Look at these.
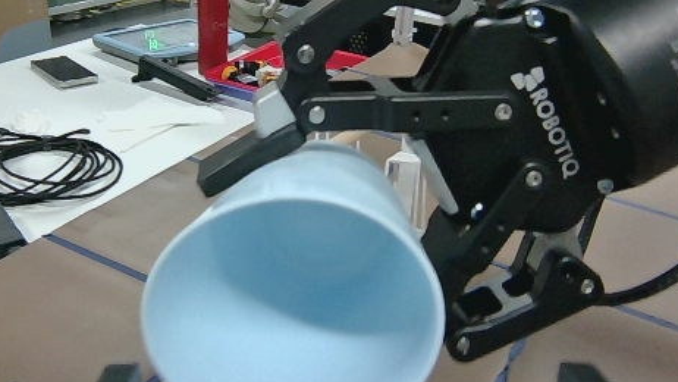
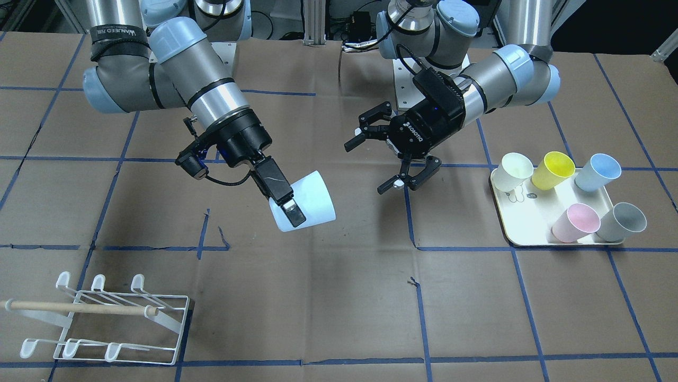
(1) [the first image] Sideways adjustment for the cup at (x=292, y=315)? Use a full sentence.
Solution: To line the gripper up with the cup at (x=292, y=315), it needs to move 1.6 cm to the left.
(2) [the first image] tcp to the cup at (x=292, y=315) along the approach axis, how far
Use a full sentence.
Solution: Ignoring sideways offset, the cup at (x=292, y=315) is ahead of the fingertips along the tool axis by 5.9 cm.
